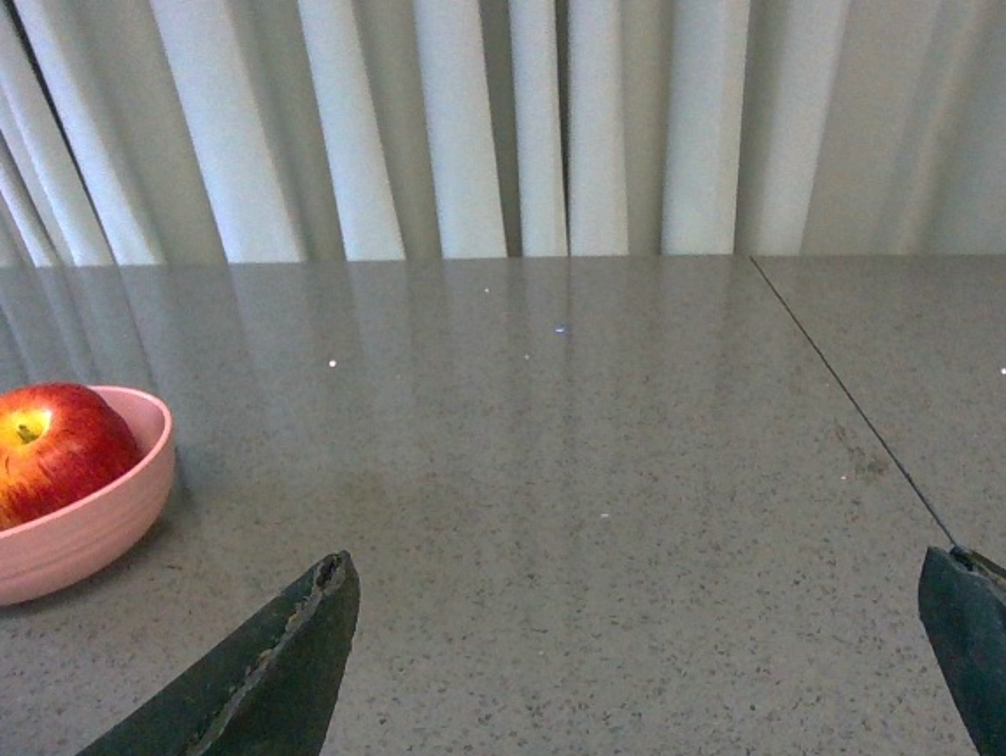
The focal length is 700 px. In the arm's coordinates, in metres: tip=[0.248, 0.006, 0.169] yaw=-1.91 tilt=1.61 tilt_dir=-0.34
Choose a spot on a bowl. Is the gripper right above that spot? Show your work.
Bowl: at (53, 551)
Going straight down, the gripper lands: below the image
Gap right in the image ≈ -0.220 m
Gap up in the image ≈ 0.143 m
Image right, in the arm's axes = (cos(yaw), sin(yaw)) = (cos(-1.91), sin(-1.91)) = (-0.333, -0.943)
Image up, in the arm's axes = (-sin(yaw), cos(yaw)) = (0.943, -0.333)
Move = gap right × image right + gap up × image up = -0.220 × (-0.333, -0.943) + 0.143 × (0.943, -0.333) = (0.208, 0.160) m
Goal = tip + move = (0.248, 0.006) + (0.208, 0.160) = (0.456, 0.166) m
Distance to move = √(0.208² + 0.160²) = 0.262 m
Lined up (within 0.02 m)? 0.262 ≥ 0.02, so no
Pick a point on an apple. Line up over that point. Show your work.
Apple: at (67, 444)
Going straight down, the gripper lands: below the image
Gap right in the image ≈ -0.239 m
Gap up in the image ≈ 0.193 m
Image right, in the arm's axes = (cos(yaw), sin(yaw)) = (cos(-1.91), sin(-1.91)) = (-0.333, -0.943)
Image up, in the arm's axes = (-sin(yaw), cos(yaw)) = (0.943, -0.333)
Move = gap right × image right + gap up × image up = -0.239 × (-0.333, -0.943) + 0.193 × (0.943, -0.333) = (0.262, 0.161) m
Goal = tip + move = (0.248, 0.006) + (0.262, 0.161) = (0.510, 0.167) m
Distance to move = √(0.262² + 0.161²) = 0.308 m
Already lined up (within 0.02 m)? 0.308 ≥ 0.02, so no
